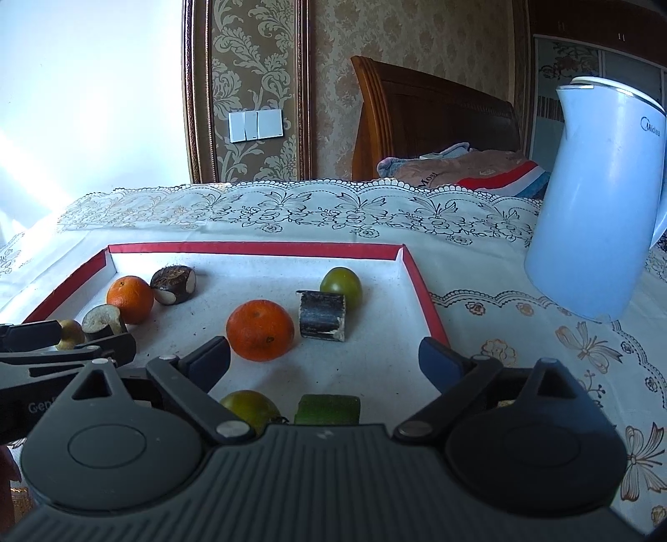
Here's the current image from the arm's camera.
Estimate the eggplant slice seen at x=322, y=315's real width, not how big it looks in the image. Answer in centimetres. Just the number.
3.0
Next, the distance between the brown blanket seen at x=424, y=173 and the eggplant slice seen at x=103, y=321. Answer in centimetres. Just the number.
99.9
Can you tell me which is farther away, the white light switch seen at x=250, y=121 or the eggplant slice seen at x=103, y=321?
white light switch
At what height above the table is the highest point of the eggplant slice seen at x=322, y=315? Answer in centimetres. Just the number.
3.5
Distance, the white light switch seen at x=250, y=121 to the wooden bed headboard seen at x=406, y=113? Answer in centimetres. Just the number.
64.9
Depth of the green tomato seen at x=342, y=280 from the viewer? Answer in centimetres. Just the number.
23.0
